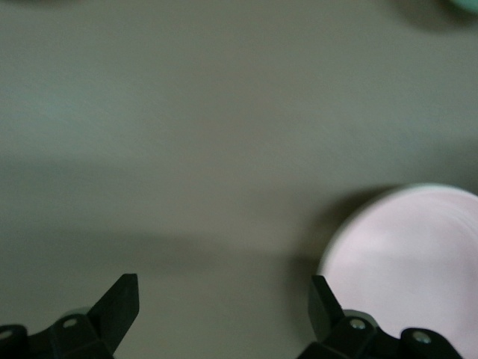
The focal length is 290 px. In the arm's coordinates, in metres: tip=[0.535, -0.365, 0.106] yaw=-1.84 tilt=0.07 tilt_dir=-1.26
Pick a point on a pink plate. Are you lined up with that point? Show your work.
Pink plate: pixel (399, 265)
Going straight down, the gripper lands at: (223, 244)
Offset right in the image ≈ 0.158 m
Offset up in the image ≈ -0.019 m
Image right, in the arm's axes = (cos(yaw), sin(yaw)) = (cos(-1.84), sin(-1.84)) = (-0.266, -0.964)
Image up, in the arm's axes = (-sin(yaw), cos(yaw)) = (0.964, -0.266)
Move = offset right × image right + offset up × image up = 0.158 × (-0.266, -0.964) + (-0.019) × (0.964, -0.266) = (-0.060, -0.147) m
Goal = tip + move = (0.535, -0.365) + (-0.060, -0.147) = (0.475, -0.512) m
Distance to move = √((-0.060)² + (-0.147)²) = 0.159 m
Lined up (within 0.02 m)? 0.159 ≥ 0.02, so no
